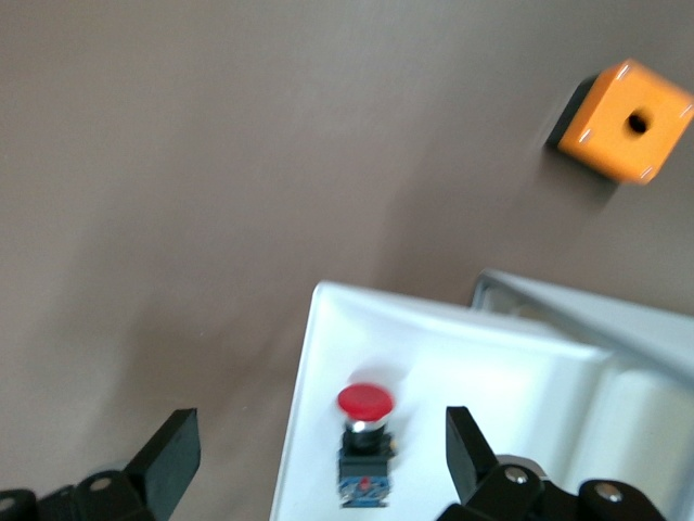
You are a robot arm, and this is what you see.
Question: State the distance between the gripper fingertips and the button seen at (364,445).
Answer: 133 millimeters.

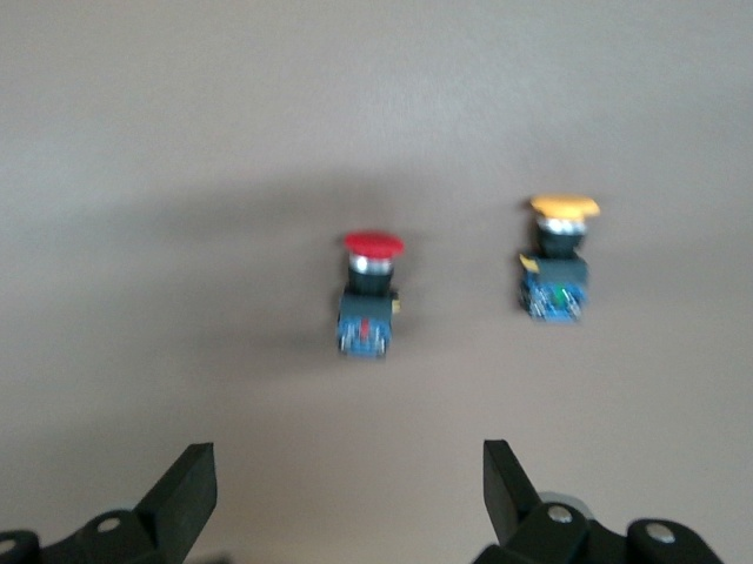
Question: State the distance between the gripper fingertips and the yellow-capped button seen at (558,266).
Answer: 181 millimeters.

